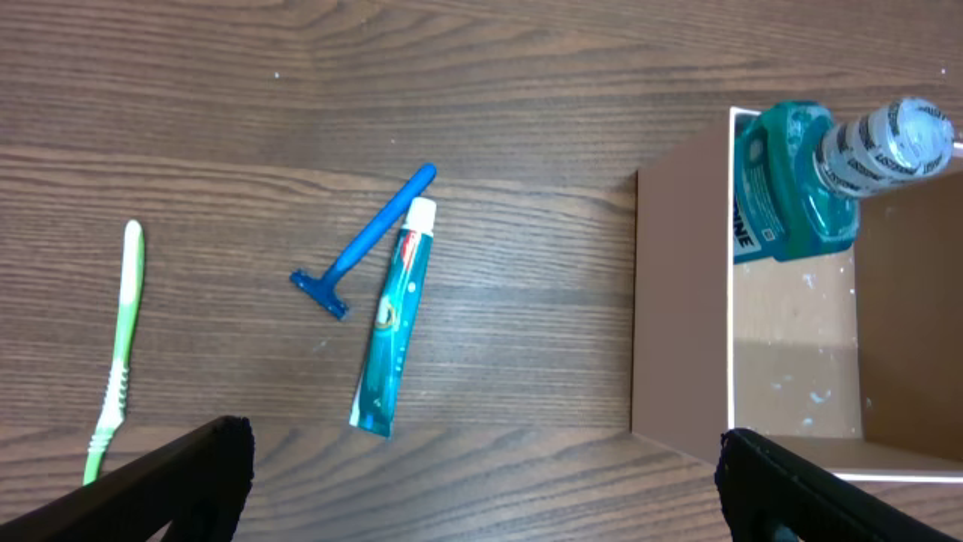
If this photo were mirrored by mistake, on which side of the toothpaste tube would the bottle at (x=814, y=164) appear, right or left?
Left
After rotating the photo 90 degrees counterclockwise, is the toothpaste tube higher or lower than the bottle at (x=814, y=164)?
Lower
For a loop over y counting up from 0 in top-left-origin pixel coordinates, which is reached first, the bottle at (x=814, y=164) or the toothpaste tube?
The bottle
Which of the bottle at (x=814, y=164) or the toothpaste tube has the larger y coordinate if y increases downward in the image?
The toothpaste tube
